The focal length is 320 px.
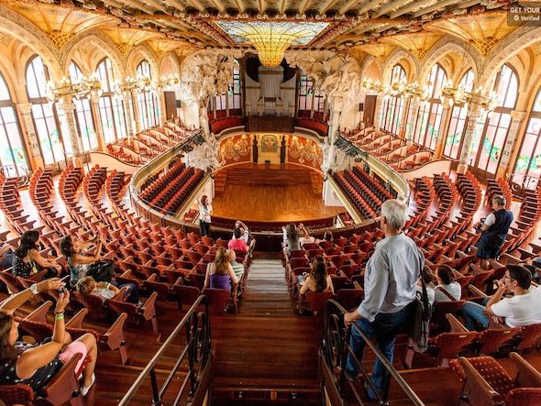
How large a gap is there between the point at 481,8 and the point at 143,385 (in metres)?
8.60

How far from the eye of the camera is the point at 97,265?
161 inches

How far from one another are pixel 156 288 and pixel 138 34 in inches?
572

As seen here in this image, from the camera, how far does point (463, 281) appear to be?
4376 millimetres

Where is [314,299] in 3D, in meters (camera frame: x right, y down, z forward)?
(0.54, 1.20, 3.97)

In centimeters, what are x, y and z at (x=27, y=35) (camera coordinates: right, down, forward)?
(-772, -532, 980)

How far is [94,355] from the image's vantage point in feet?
8.67

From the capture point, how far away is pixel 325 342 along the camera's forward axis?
3126mm

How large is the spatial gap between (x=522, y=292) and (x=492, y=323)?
510mm

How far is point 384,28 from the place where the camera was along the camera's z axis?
9.65m

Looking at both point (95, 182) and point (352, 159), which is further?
point (352, 159)

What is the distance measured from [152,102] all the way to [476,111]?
2010cm

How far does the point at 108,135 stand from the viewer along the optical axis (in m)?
18.8

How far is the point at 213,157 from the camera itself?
1979cm

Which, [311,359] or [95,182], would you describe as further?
[95,182]

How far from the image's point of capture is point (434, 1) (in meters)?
6.24

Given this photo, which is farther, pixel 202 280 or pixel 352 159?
pixel 352 159

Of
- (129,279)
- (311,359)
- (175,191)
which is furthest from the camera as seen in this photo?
(175,191)

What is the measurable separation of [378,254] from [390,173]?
1208 cm

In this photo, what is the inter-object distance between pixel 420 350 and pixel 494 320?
1399mm

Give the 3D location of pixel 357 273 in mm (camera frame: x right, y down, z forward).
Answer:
(1434, 1170, 5282)

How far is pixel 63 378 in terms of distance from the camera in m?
2.20

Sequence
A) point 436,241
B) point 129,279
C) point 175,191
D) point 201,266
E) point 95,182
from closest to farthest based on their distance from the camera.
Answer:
point 129,279 → point 201,266 → point 436,241 → point 95,182 → point 175,191
